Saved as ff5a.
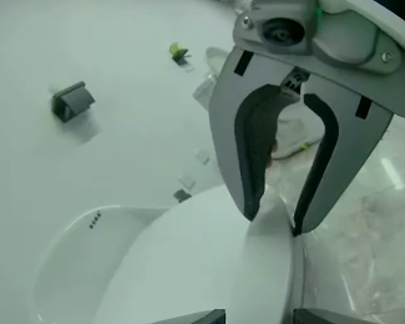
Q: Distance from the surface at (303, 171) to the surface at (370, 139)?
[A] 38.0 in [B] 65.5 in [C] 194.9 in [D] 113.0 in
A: [A]
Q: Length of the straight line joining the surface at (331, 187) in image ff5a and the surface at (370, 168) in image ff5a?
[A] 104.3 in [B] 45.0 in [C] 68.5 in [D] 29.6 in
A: [D]
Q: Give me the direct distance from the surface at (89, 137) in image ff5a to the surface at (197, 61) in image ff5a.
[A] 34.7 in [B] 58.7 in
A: [B]
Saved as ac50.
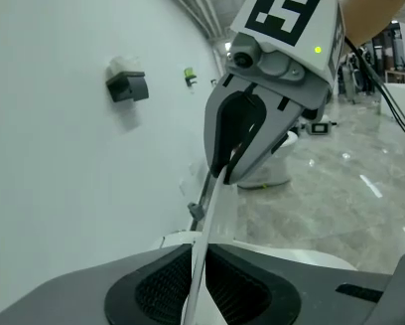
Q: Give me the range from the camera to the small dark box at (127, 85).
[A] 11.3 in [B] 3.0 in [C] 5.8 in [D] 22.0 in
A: [D]
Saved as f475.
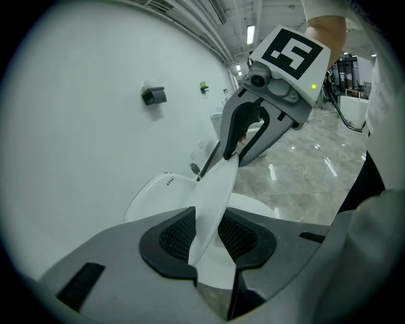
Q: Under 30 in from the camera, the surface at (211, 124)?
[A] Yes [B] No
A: [B]
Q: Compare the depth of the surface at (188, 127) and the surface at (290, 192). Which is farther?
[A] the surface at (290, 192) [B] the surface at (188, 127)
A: [B]
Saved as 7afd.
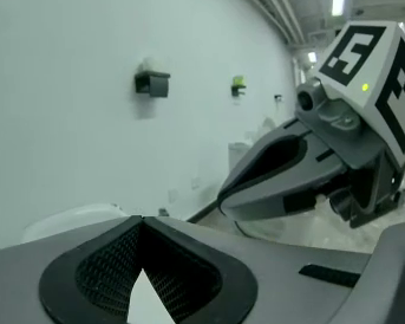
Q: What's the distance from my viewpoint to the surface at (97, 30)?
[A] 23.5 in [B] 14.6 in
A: [A]
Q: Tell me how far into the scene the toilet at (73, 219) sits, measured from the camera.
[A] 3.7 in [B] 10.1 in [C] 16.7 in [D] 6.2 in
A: [C]
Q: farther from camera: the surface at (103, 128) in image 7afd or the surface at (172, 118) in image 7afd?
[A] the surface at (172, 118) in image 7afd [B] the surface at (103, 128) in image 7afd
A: [A]
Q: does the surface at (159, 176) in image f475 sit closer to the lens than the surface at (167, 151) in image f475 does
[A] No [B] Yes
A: [B]
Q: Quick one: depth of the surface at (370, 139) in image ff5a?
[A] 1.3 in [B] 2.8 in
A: [B]
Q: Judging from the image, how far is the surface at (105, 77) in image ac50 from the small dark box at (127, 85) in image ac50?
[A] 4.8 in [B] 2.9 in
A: [A]
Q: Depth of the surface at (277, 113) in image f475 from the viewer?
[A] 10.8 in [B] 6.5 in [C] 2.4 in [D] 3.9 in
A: [D]
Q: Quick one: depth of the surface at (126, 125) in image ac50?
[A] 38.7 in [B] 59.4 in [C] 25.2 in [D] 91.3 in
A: [C]
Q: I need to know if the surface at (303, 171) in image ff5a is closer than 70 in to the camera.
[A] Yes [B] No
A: [A]
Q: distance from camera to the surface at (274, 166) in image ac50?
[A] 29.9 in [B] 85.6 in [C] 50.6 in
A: [C]
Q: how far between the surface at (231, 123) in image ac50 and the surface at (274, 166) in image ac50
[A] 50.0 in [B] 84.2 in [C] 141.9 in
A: [A]
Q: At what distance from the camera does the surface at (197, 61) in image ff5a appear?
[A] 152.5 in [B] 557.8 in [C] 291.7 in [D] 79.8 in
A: [D]
